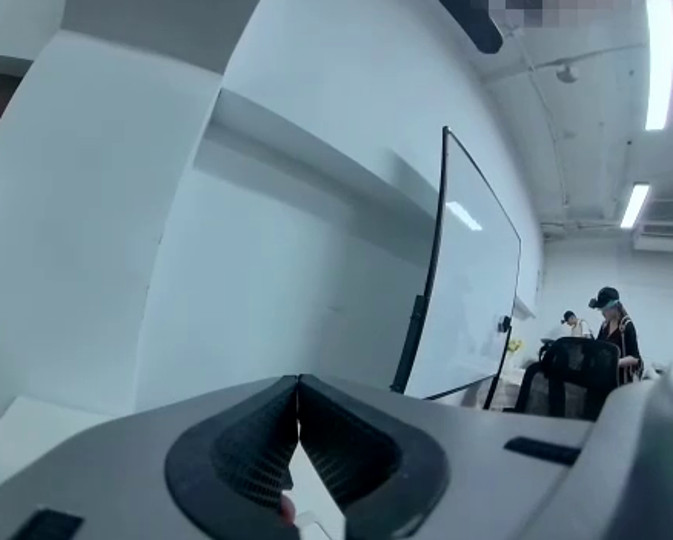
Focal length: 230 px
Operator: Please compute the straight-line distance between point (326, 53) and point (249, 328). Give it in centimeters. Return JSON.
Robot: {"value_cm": 87.1}
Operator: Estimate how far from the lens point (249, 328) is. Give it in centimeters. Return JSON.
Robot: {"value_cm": 63.2}
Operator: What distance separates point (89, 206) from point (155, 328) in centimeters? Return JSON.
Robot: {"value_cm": 34.8}
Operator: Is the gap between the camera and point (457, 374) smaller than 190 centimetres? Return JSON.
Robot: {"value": true}
